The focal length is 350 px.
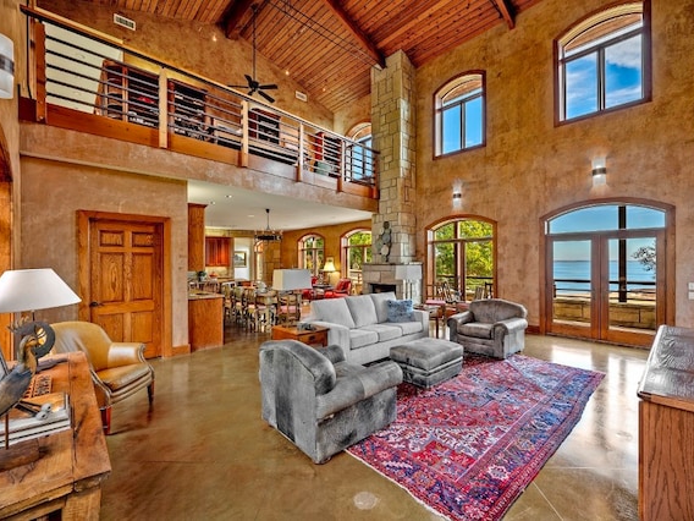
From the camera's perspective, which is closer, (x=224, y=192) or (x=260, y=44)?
(x=224, y=192)

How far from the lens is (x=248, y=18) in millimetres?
8064

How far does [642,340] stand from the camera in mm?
5210

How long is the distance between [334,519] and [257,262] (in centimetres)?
1335

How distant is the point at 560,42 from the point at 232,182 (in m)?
6.09

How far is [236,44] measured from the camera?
28.5ft

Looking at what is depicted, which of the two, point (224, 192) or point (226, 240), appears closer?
point (224, 192)

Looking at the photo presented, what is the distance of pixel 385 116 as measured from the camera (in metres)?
8.11

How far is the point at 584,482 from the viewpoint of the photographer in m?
2.13

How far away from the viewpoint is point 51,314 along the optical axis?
408 centimetres

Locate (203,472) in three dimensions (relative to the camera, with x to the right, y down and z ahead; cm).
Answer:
(-92, 136, 226)

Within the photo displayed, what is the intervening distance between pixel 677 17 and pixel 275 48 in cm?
783

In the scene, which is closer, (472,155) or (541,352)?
(541,352)

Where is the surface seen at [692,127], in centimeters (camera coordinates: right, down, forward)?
(481, -185, 481)

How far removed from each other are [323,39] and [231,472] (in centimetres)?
879

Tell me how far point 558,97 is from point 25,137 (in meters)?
7.59

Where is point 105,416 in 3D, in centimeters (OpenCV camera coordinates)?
(-188, 121, 276)

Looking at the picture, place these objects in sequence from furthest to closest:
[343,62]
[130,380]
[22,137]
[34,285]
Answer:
[343,62] > [22,137] > [130,380] > [34,285]

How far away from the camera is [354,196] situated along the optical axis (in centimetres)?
756

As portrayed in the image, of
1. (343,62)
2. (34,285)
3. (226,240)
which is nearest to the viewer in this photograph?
(34,285)

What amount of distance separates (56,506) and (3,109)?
3198 mm

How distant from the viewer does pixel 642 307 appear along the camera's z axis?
17.6ft

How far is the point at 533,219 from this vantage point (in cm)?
628
